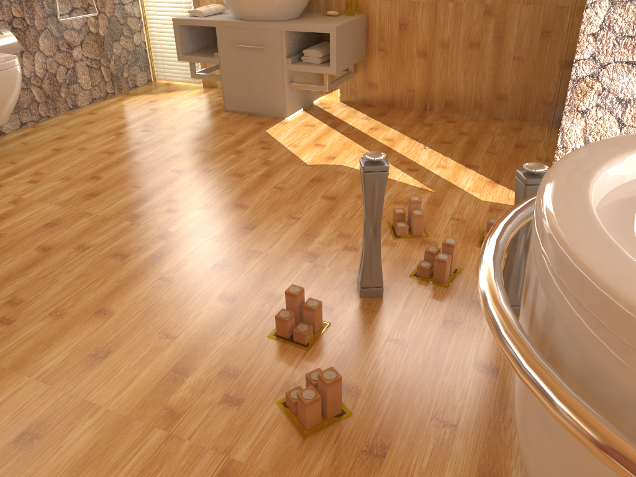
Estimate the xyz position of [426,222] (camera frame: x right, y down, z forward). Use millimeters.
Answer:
(443, -67, 2251)

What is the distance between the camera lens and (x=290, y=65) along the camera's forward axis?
3.32 meters

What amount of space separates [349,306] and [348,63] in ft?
6.75

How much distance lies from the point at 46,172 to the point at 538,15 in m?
2.64

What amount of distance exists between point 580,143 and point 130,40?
10.8 ft

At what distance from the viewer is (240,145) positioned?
3.09m

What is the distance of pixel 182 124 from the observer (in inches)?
135

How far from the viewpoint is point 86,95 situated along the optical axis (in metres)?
3.81

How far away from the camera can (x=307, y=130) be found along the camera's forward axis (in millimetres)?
3301

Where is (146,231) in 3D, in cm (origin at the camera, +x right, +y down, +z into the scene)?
(-69, -3, 223)

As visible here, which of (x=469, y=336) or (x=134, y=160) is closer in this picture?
(x=469, y=336)

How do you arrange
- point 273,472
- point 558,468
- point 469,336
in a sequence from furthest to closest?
point 469,336
point 273,472
point 558,468

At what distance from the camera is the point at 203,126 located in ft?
11.2

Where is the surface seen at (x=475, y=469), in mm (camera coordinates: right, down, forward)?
(350, 513, 1225)

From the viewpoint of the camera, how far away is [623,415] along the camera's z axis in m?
0.64

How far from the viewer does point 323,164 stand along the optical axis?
281cm

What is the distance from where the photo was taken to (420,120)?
3.42 metres

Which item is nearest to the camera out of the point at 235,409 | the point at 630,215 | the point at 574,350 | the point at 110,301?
the point at 574,350

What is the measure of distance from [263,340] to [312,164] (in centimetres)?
138

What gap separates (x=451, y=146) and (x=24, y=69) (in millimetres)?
2588

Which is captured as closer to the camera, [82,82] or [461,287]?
[461,287]

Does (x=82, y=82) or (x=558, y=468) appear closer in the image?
(x=558, y=468)

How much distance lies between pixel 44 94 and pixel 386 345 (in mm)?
2986
